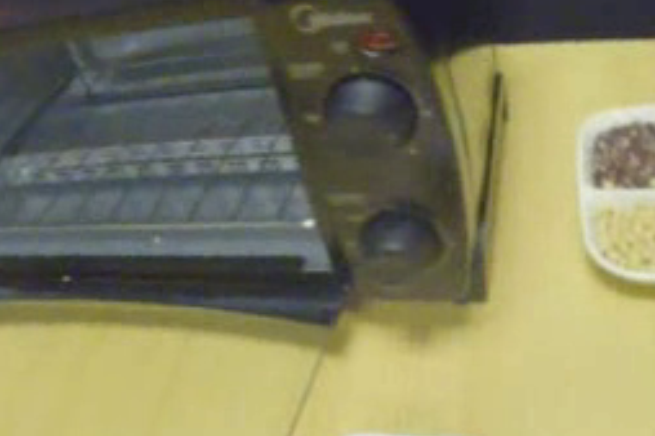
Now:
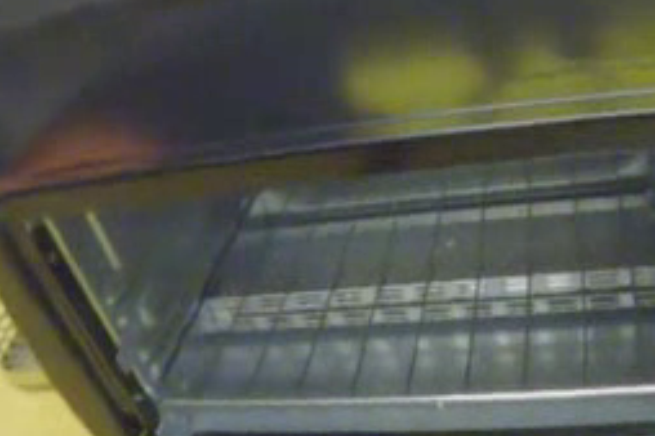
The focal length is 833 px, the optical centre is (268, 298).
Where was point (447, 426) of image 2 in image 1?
[140, 254]
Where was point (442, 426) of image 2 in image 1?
[136, 253]
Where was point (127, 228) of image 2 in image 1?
out of view
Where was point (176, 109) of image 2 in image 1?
out of view
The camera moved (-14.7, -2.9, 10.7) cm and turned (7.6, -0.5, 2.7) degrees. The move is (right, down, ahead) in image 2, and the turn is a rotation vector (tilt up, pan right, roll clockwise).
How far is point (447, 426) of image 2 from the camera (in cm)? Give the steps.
Same point in image 1: (140, 254)
Lens distortion: too large to triangulate
Depth by eye ≈ 35.9 cm
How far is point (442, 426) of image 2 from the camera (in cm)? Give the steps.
Same point in image 1: (136, 253)
Lens distortion: too large to triangulate
Depth by eye ≈ 35.9 cm
